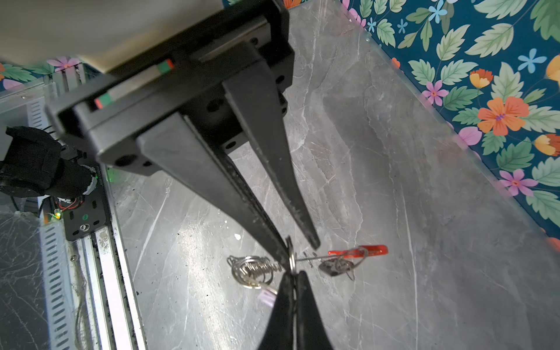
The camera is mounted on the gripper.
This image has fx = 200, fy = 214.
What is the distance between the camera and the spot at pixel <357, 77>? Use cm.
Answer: 50.7 centimeters.
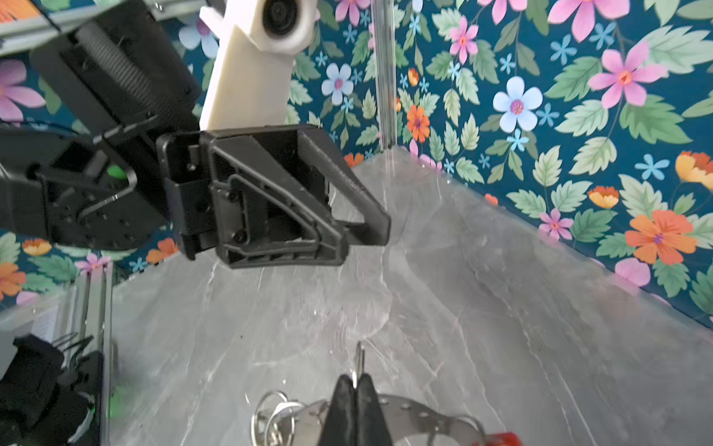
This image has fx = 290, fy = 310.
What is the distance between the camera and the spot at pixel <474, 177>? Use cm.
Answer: 65.8 centimeters.
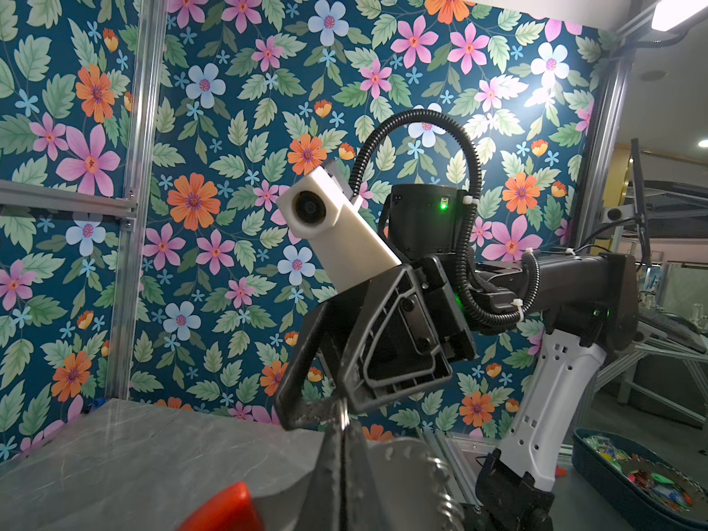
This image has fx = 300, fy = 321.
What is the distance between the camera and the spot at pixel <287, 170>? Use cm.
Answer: 67.8 centimeters.
